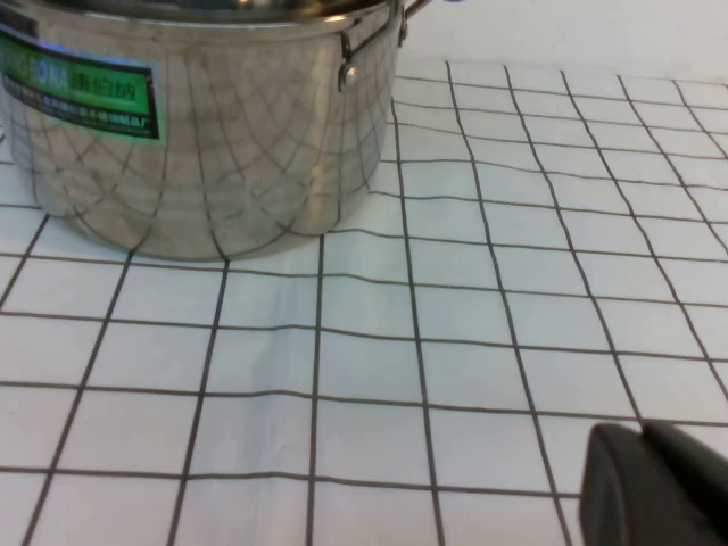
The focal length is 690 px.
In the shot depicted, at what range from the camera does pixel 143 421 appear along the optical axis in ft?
0.924

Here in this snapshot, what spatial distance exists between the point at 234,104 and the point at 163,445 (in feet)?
0.469

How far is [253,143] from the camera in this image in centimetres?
31.0

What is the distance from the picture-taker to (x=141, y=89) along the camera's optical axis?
0.917ft

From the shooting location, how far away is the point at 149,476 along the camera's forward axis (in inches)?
10.41

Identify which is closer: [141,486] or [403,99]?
[141,486]

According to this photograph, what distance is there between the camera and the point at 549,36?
21.60 inches

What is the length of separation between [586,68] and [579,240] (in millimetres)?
228

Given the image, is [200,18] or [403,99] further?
[403,99]

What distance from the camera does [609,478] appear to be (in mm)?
103

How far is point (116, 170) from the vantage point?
313 mm

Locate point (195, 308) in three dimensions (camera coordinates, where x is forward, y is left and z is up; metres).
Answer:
(0.331, 0.080, -0.010)

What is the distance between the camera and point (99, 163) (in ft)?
1.027

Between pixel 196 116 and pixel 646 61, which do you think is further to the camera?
pixel 646 61

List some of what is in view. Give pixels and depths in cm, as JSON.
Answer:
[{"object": "pot", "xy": [192, 138], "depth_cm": 29.8}]

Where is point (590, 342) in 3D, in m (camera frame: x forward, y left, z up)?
(0.345, -0.114, -0.027)

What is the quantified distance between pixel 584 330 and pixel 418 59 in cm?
29.8

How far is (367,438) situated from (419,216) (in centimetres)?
16.1
